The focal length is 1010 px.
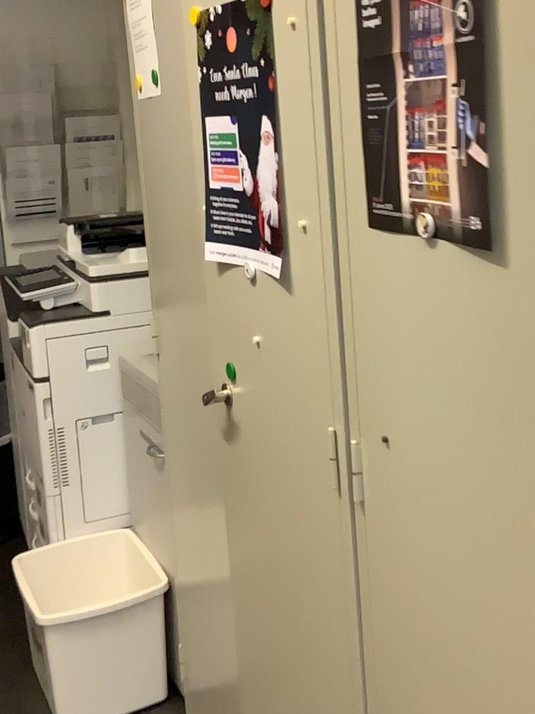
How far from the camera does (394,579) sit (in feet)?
4.40

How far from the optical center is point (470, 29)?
3.20 feet

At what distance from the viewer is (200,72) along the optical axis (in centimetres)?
167

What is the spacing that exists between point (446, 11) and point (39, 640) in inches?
78.8

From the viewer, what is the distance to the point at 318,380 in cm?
146

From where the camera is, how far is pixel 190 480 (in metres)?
2.10

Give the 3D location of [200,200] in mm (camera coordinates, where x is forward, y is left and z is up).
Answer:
(1768, 119, 276)

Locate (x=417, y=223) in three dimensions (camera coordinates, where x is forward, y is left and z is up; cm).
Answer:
(111, -17, 15)

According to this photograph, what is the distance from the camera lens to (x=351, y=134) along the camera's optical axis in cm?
123

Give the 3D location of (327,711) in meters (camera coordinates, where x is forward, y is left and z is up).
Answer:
(1.64, -0.10, -0.55)

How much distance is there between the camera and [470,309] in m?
1.06

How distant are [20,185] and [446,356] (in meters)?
3.30

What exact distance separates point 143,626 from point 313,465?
117 centimetres

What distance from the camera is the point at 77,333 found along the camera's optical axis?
2756 mm

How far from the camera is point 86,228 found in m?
2.89
